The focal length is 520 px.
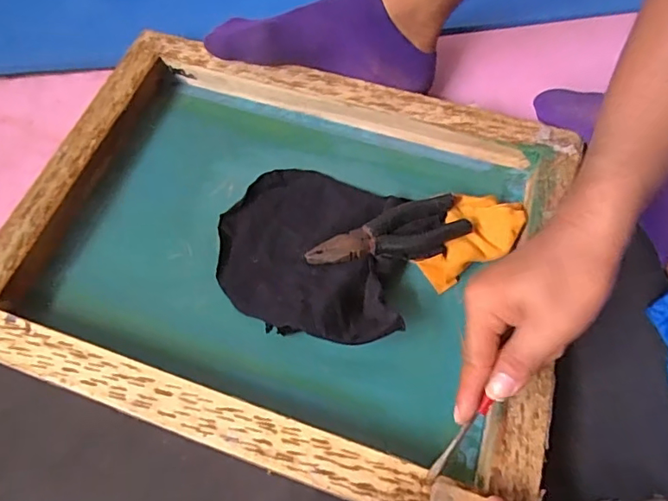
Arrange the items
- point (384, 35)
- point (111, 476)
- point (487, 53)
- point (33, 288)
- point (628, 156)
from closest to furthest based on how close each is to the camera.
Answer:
point (628, 156) < point (111, 476) < point (33, 288) < point (384, 35) < point (487, 53)

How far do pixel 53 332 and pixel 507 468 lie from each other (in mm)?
354

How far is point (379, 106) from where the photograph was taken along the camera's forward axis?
52.4 centimetres

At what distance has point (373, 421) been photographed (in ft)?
1.374

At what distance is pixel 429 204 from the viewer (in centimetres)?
49.3

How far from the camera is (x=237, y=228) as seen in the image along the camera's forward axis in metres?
0.483

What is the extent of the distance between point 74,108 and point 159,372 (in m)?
0.319

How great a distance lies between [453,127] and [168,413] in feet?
1.203

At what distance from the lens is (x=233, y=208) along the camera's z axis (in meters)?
0.491

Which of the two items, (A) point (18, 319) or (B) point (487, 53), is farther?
(B) point (487, 53)

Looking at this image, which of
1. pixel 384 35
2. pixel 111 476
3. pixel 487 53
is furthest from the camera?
pixel 487 53

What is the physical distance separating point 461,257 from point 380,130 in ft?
0.525

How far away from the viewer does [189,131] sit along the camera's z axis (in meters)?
0.530

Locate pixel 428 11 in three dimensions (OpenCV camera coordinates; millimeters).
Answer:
(91, -234, 505)

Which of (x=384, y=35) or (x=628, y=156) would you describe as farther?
(x=384, y=35)

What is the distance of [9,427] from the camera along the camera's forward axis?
397 millimetres

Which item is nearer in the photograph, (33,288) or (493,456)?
(493,456)

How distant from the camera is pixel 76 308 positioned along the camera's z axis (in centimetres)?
44.0

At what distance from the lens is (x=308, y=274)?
46.1 centimetres

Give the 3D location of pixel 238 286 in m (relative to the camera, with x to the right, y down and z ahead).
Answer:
(-0.085, 0.031, 0.456)

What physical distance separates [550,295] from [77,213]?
417 mm

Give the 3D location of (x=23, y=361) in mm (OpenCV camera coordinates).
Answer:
(-241, 86, 389)

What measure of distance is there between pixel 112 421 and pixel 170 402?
0.056 meters
